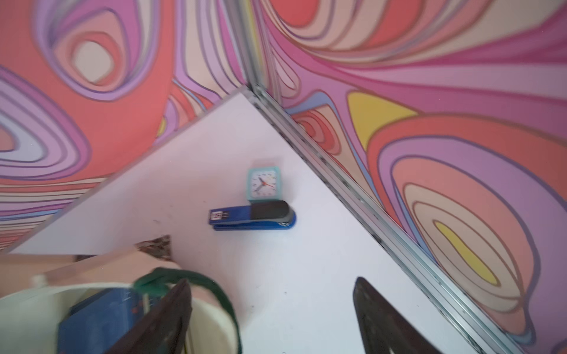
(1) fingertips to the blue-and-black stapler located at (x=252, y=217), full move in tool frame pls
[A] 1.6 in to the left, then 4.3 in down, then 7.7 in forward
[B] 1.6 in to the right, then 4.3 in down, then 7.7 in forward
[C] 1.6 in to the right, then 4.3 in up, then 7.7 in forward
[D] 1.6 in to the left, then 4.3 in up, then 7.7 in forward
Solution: [A] 1.6 in to the left, then 4.3 in down, then 7.7 in forward
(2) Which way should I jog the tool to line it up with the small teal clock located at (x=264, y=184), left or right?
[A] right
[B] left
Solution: [B] left
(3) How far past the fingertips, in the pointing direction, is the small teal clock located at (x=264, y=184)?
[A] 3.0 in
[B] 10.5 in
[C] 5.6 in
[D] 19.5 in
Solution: [B] 10.5 in
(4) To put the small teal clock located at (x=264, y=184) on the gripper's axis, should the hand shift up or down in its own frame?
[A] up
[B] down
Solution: [B] down
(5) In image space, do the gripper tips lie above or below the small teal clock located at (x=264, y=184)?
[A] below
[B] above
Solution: [A] below
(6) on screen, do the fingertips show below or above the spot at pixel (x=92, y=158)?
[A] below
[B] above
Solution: [A] below
